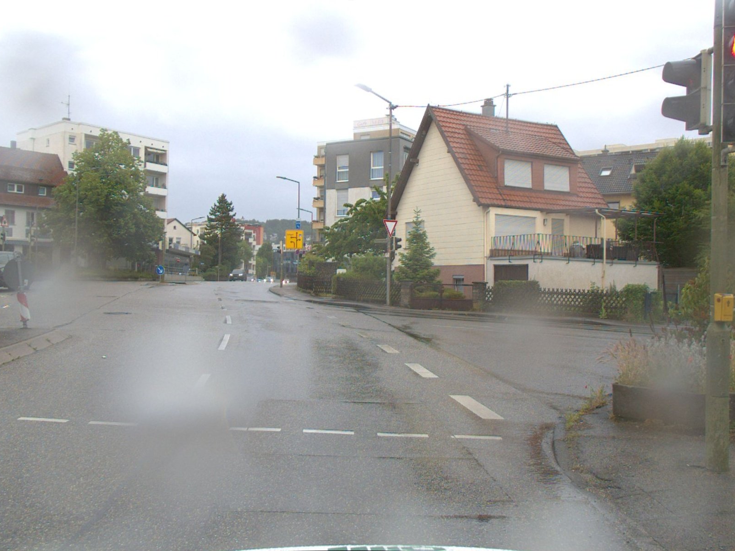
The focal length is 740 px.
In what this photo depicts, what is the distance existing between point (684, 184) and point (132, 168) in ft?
172

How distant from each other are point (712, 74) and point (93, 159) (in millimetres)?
72027

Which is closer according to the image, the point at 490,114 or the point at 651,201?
the point at 490,114

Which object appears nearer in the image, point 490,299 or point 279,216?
point 490,299

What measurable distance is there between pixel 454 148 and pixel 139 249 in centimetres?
5029

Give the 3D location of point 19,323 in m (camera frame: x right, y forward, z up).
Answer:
(-6.66, 14.02, -0.88)

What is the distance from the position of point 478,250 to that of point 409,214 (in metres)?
5.83

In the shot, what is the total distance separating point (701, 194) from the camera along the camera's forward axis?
128 feet

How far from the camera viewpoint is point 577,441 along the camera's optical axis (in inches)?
260

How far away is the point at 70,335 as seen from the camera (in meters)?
14.5

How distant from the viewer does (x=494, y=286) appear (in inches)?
1158

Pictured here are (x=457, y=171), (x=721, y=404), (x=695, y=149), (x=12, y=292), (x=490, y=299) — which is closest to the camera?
(x=721, y=404)

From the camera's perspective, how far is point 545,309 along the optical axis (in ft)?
89.8

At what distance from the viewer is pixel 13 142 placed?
258 feet

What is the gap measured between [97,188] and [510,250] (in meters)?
47.3

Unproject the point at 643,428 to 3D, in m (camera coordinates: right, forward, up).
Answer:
(2.60, 7.07, -1.37)

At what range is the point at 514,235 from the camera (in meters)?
33.6

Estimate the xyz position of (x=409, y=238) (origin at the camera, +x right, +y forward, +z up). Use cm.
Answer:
(214, 3820, 183)

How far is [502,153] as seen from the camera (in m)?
33.9

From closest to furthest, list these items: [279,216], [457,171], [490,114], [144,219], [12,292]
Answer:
[12,292] < [457,171] < [490,114] < [279,216] < [144,219]

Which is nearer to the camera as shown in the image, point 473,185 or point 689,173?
point 473,185

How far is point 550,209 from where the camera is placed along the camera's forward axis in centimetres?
3373

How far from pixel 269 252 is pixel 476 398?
5379 cm
